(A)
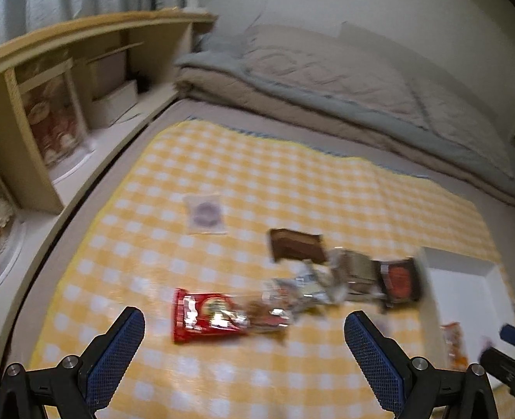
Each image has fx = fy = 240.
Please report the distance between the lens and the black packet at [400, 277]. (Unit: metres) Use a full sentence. The estimated depth of the black packet at [400, 277] from the camera is 0.331m.
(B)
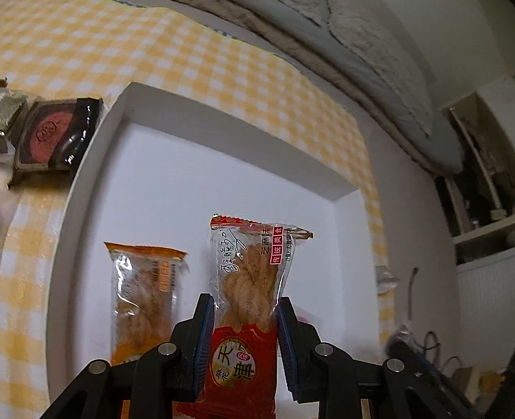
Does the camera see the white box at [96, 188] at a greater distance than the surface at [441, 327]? no
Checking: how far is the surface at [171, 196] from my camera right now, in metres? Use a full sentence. Relative to the camera, the surface at [171, 196] sits at a depth of 0.216m.
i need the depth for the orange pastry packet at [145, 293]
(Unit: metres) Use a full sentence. Judging by eye, the orange pastry packet at [145, 293] is 0.159m from the camera.
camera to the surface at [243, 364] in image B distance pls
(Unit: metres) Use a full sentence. The surface at [243, 364] in image B has a depth from the camera of 0.099m.
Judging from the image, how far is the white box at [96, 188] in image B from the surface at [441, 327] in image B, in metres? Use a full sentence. The white box at [96, 188] in image B and the surface at [441, 327] in image B sit about 0.994m from each other.
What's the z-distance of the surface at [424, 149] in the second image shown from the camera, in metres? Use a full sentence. The surface at [424, 149] in the second image shown has a depth from the camera of 0.829m.
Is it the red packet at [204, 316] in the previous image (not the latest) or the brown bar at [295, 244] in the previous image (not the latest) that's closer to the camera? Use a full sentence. Between the brown bar at [295, 244] in the previous image (not the latest) and the red packet at [204, 316] in the previous image (not the latest), the nearer to the camera turns out to be the red packet.
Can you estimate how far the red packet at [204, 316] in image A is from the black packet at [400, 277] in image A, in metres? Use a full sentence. Between the black packet at [400, 277] in image A and the red packet at [204, 316] in image A, the distance is 0.299m.
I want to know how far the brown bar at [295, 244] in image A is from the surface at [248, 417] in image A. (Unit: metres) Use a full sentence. A string stretched from the brown bar at [295, 244] in image A to the surface at [248, 417] in image A would measure 0.249m.
